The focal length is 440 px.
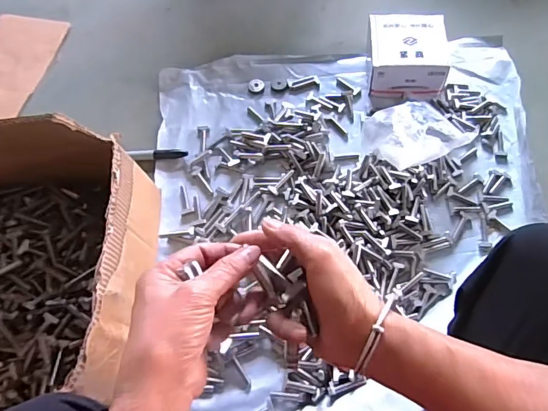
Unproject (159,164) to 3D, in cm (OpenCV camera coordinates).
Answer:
(-19.6, -7.7, 81.8)

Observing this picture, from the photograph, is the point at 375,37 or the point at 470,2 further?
the point at 470,2

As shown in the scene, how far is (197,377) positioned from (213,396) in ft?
1.270

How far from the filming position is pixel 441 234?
2.263 feet

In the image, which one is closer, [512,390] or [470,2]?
[512,390]

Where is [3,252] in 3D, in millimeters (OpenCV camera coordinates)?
(-359, 59, 677)

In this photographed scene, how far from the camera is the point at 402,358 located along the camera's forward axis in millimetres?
284

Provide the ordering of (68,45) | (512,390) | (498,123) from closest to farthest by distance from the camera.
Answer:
1. (512,390)
2. (498,123)
3. (68,45)

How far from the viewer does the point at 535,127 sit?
2.632ft

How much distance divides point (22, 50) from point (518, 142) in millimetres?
1008

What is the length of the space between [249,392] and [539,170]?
645mm

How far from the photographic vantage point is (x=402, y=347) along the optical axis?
0.930 ft

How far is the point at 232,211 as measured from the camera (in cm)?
75.7

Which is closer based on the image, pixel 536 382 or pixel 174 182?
pixel 536 382

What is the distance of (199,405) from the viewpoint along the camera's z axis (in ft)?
2.155

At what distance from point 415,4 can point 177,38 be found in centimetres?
51.8

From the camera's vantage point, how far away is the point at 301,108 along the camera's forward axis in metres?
0.824

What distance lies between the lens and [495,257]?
337 mm

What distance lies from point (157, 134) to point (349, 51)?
0.415 meters

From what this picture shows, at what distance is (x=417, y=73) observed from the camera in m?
0.761

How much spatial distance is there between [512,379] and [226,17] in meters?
0.888

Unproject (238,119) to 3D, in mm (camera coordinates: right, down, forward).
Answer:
(-64, -165, 836)

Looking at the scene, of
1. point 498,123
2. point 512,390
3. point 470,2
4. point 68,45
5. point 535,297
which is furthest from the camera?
point 68,45
